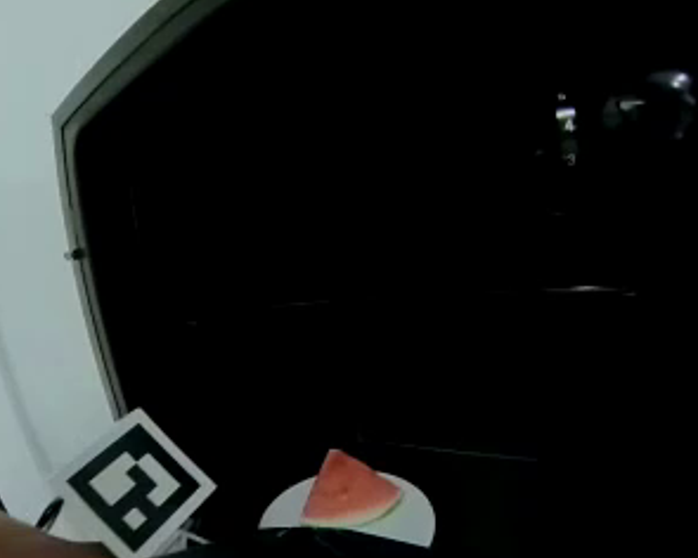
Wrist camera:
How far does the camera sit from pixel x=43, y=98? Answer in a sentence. The distance between the lens and pixel x=43, y=98 is 0.502 meters.
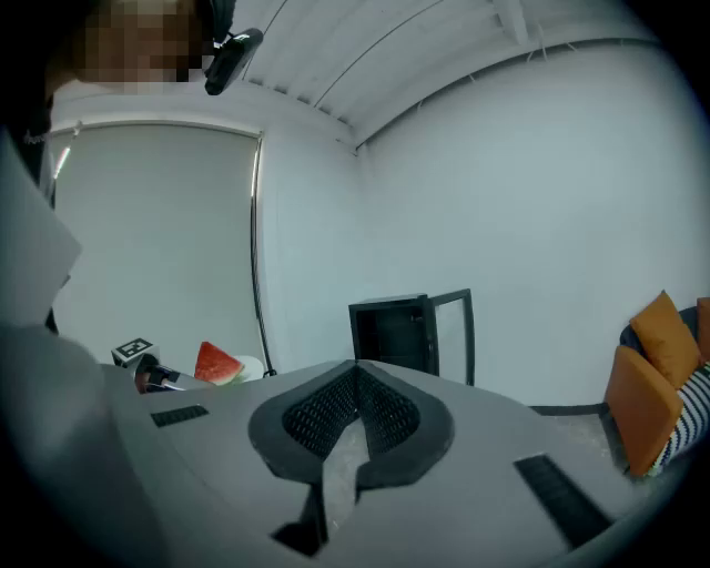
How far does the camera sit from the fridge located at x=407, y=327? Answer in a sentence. The distance between the lens and the fridge located at x=407, y=327 is 0.877 meters.
